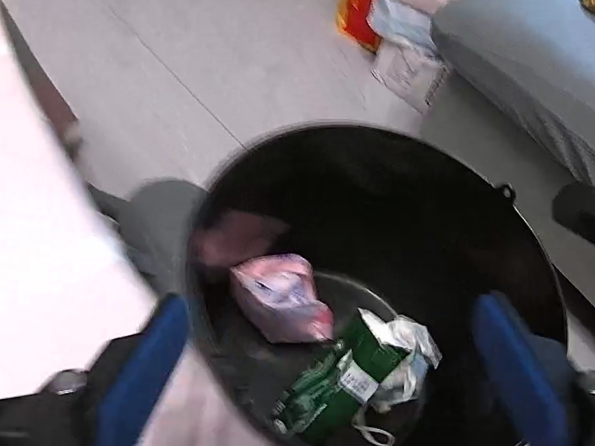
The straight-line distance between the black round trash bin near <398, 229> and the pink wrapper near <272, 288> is 4.2 in.
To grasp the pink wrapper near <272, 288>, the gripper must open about 2.3 in.
